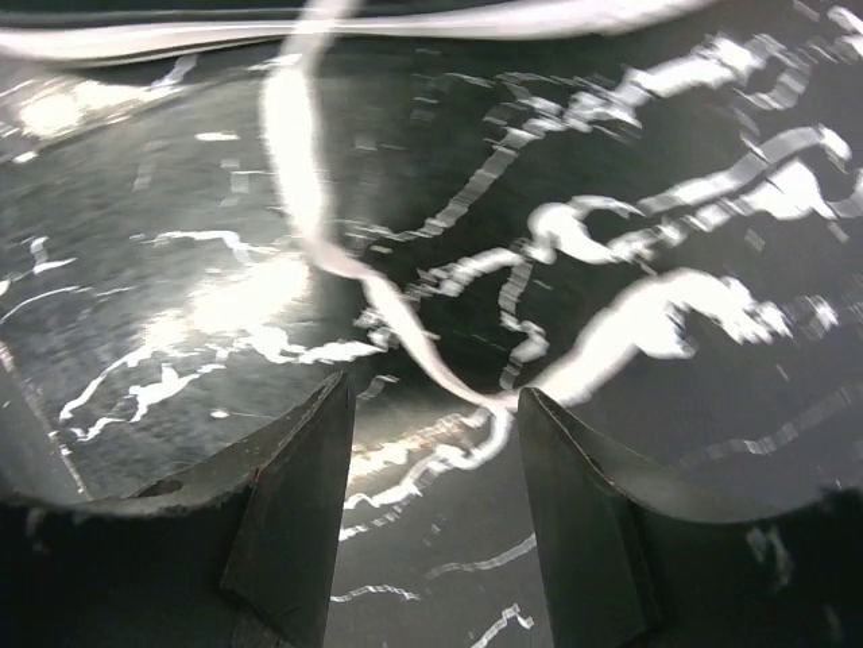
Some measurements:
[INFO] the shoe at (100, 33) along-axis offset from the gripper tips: 59 millimeters
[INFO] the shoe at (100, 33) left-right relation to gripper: left
